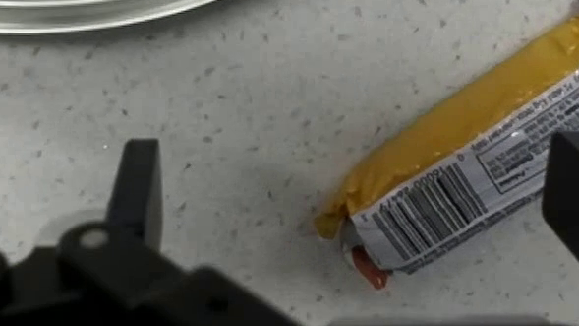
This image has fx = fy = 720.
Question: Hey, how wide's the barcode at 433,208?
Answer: 3.2 cm

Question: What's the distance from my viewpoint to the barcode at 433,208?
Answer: 23.7 cm

